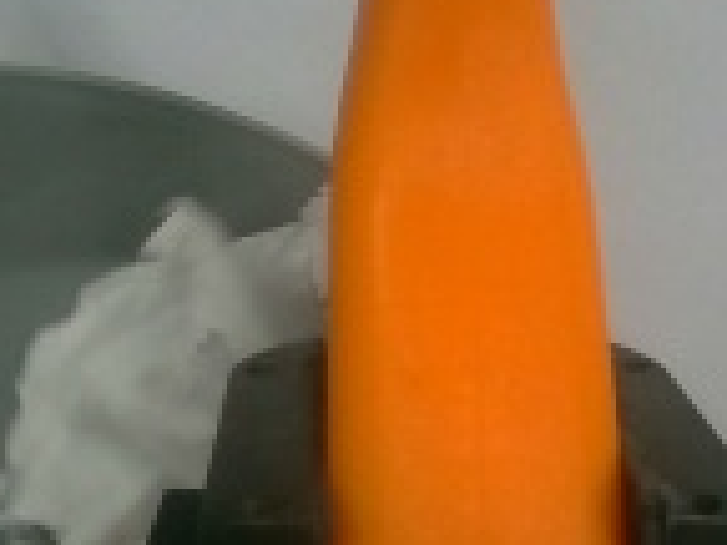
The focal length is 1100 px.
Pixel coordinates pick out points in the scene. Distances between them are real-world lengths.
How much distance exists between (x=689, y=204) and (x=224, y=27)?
0.321 feet

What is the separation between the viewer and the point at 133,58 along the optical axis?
22.3 cm

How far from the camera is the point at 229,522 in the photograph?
7.6cm

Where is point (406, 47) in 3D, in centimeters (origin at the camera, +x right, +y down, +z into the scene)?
(0.4, -2.0, 10.3)

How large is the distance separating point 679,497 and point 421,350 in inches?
0.90

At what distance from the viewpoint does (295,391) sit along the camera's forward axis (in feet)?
0.323

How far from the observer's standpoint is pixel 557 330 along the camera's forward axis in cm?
9.0

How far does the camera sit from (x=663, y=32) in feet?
0.727

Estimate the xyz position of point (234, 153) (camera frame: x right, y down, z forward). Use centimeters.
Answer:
(-2.2, -2.0, 18.7)

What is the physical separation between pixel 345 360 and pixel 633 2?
0.521 ft

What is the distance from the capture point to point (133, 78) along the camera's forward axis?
22.0 centimetres

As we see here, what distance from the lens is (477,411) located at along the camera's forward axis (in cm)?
8.5

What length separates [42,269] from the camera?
18.9cm

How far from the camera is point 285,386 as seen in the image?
0.332 feet

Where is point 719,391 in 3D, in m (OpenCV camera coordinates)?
(0.058, 0.020, 0.180)
